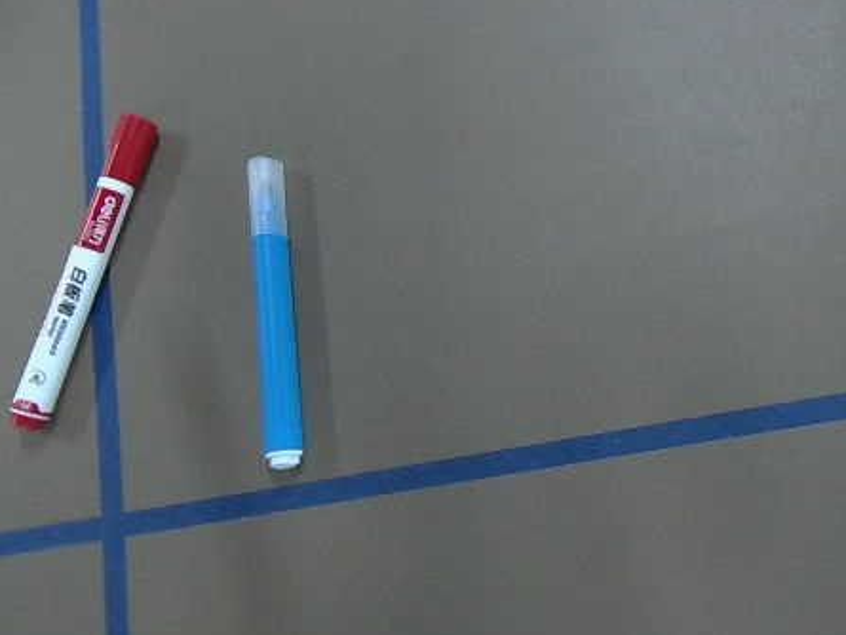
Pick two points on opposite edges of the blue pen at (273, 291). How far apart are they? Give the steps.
Real size ≈ 13.4 cm
Edges: (265, 158), (285, 469)
Size in the image = √((285 - 265)² + (469 - 158)²) = 312 px
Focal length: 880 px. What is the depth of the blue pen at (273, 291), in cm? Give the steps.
Distance from the camera = focal length · real size / size in the image = 880 · 13.4 / 312 = 37.8 cm
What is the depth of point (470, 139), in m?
0.381
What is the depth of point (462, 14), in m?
0.394
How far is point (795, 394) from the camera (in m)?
0.339
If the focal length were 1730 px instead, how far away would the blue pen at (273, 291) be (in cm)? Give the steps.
Distance from the camera = focal length · real size / size in the image = 1730 · 13.4 / 312 = 74.3 cm
